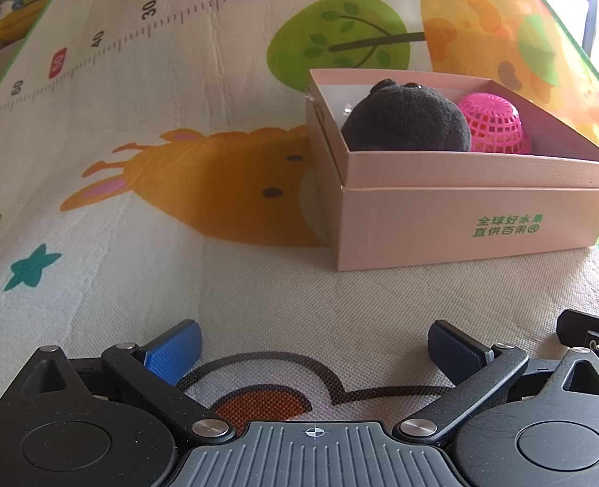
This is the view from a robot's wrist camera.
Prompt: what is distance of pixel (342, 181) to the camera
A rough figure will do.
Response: 158 mm

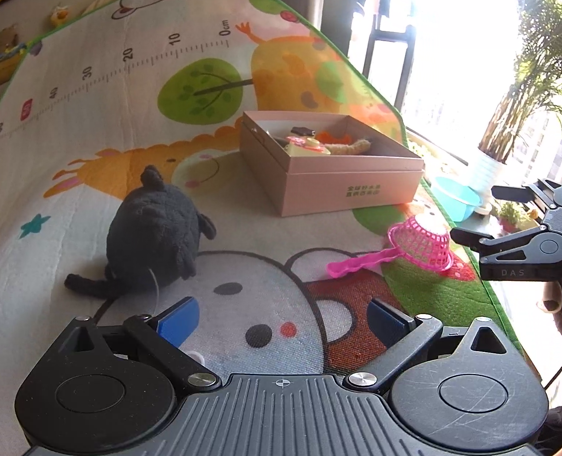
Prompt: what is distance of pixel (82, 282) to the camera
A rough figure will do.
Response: 171 mm

